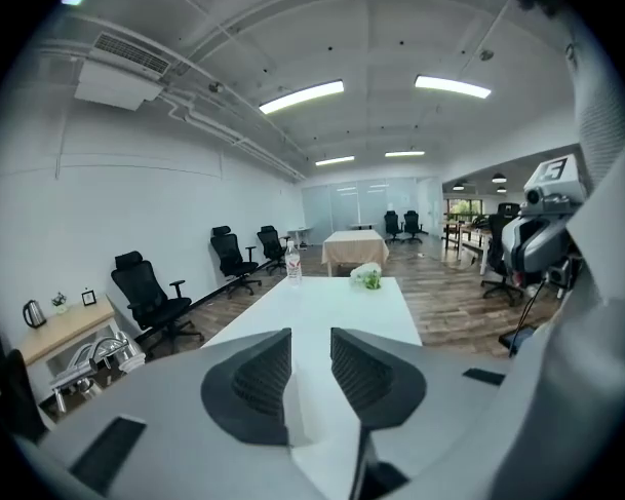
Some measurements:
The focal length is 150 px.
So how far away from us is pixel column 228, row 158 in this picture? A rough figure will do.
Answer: I'd estimate 267 cm.
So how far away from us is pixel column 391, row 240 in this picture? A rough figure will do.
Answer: I'd estimate 489 cm.
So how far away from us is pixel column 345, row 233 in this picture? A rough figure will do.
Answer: I'd estimate 274 cm.
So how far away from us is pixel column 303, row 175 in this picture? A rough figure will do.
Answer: I'd estimate 543 cm.
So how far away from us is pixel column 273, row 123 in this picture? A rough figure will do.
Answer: I'd estimate 236 cm.
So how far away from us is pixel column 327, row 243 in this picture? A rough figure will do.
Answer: I'd estimate 213 cm.
